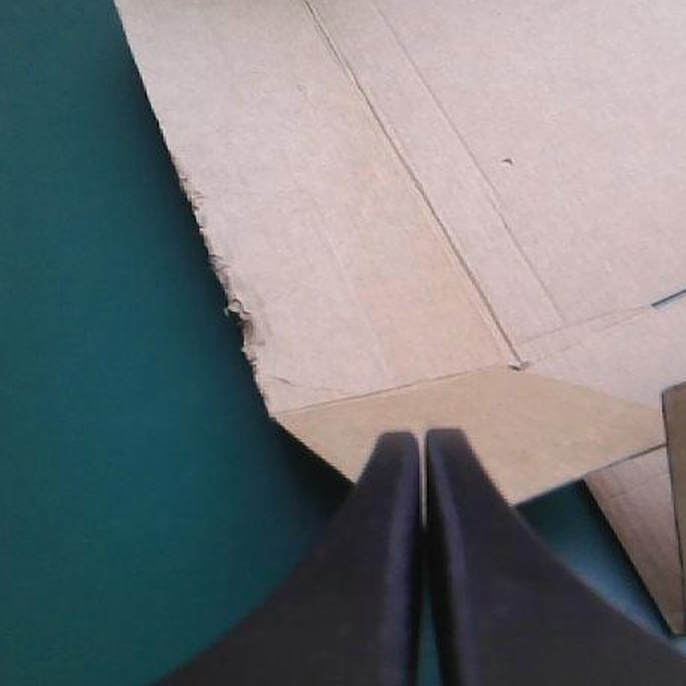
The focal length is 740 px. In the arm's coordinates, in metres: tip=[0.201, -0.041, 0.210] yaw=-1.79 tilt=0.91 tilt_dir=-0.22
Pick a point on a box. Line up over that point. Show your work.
Box: at (533, 210)
Going straight down, the gripper lands at: (426, 614)
Gap right in the picture: about 0.052 m
Gap up in the picture: about 0.160 m
Picture right, in the arm's axes = (cos(yaw), sin(yaw)) = (cos(-1.79), sin(-1.79)) = (-0.217, -0.976)
Picture up, in the arm's axes = (-sin(yaw), cos(yaw)) = (0.976, -0.217)
Move = gap right * picture right + gap up * picture up = 0.052 * (-0.217, -0.976) + 0.160 * (0.976, -0.217) = (0.145, -0.085) m
Target = tip + move = (0.201, -0.041) + (0.145, -0.085) = (0.346, -0.126) m
Length of the move = sqrt(0.145^2 + (-0.085)^2) = 0.168 m
Lined up already (within 0.02 m)? 0.168 >= 0.02, so no
